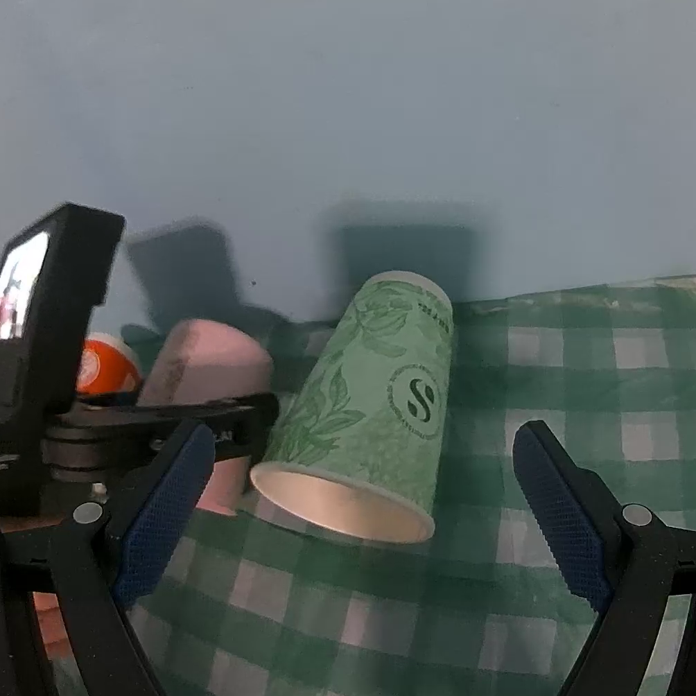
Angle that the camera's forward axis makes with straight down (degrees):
40
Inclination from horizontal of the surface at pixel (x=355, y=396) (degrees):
20
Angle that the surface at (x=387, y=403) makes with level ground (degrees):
39
